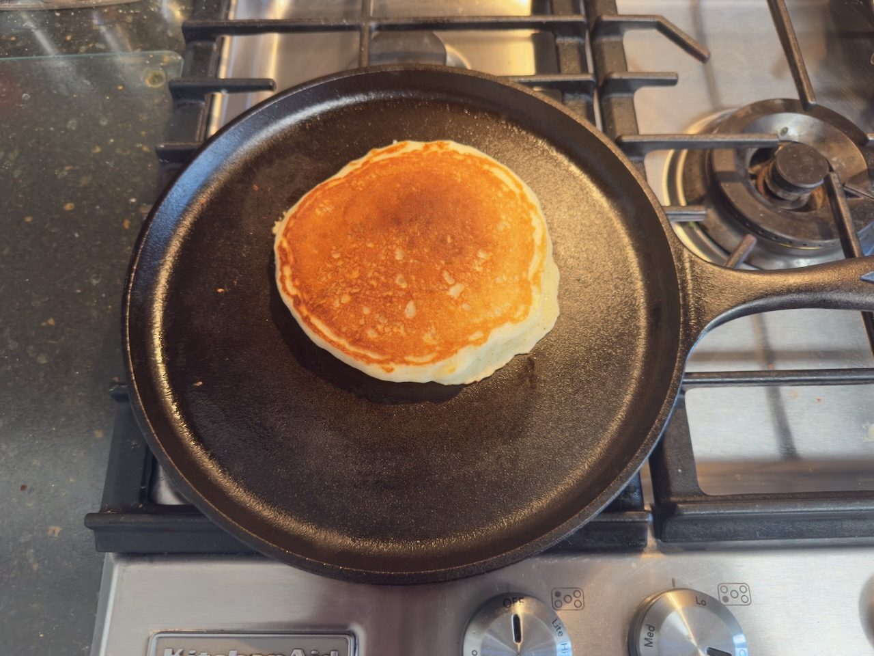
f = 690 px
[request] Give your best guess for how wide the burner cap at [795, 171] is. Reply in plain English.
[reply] About 33 mm, judging by the image.
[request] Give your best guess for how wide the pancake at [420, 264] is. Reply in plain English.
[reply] About 138 mm, judging by the image.
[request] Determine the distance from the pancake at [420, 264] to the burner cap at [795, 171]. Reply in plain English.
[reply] They're about 198 mm apart.
